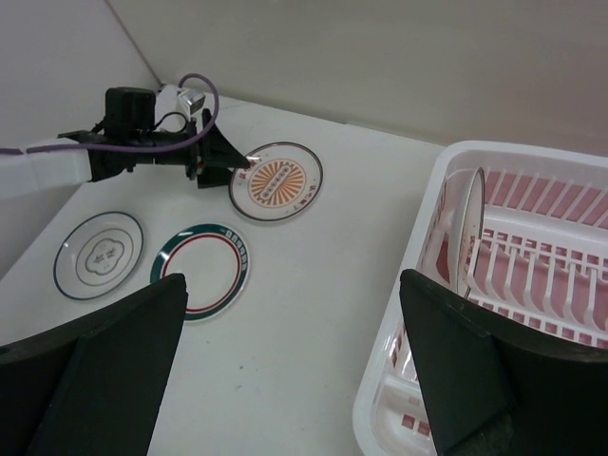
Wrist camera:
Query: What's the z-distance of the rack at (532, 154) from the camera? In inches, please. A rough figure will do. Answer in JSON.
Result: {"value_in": 18}
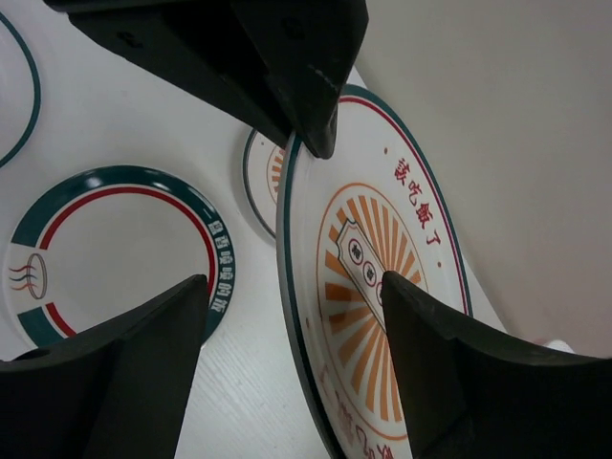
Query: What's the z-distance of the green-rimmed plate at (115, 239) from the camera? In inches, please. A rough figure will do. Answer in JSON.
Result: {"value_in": 13}
